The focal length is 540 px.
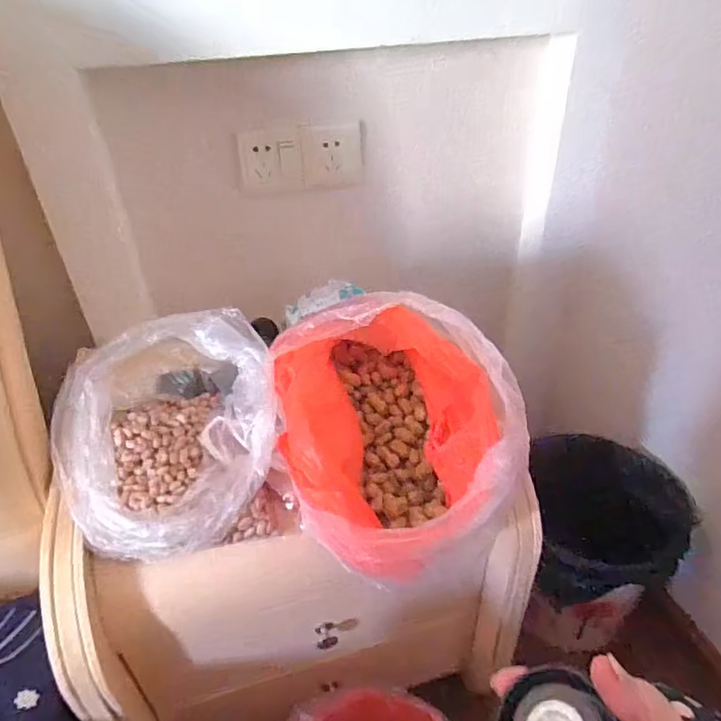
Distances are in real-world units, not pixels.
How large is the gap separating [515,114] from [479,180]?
10.1 centimetres

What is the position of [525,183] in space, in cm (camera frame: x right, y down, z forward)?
(25.0, -26.9, 82.1)

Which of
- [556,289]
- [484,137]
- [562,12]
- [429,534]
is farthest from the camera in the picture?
[556,289]

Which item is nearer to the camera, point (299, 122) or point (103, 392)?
point (103, 392)

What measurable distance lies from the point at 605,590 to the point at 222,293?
2.311 ft

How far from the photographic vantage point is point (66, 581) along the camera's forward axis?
0.471 m

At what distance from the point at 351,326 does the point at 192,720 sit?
422mm

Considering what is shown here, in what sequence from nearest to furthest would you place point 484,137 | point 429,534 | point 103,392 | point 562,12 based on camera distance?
point 429,534, point 103,392, point 562,12, point 484,137

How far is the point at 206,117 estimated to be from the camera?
672mm

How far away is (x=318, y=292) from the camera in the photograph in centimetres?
71.7

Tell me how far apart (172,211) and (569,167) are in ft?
1.832

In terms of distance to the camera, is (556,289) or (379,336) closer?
(379,336)

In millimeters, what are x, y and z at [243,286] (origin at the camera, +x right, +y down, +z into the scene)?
(-175, -111, 808)

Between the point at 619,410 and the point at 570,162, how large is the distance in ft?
1.263

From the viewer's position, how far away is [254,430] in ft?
1.555

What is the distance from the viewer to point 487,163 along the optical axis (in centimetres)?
79.8

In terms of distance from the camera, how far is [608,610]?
775 millimetres

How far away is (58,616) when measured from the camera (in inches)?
18.23

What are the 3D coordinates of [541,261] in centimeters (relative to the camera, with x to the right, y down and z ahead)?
(29.3, -16.0, 87.7)

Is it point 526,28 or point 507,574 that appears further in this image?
point 526,28

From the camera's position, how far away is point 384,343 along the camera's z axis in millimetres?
587

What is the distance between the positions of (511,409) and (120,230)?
539 millimetres

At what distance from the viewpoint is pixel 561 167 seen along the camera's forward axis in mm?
786
